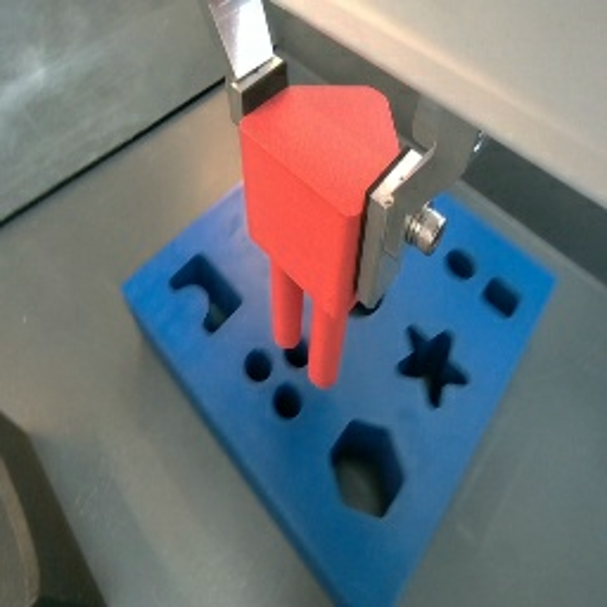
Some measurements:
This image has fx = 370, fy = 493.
- The point at (148, 537) from the point at (328, 456), distance (meters)?
- 0.125 m
- depth of the point at (463, 567)
I need it in meters.
- 0.231 m
- What's the range from the camera to the point at (77, 36) (meters)?
- 0.373 m
- What's the camera depth reading for the point at (240, 276) (meters)?
- 0.266 m
- How far does the camera sit from the point at (328, 456) (meters)?
- 0.211 m
- What's the distance to the point at (311, 501) from the camera position (meters)?
- 0.200 m
- What's the depth of the point at (148, 537) in this frame (meters)?
- 0.236 m
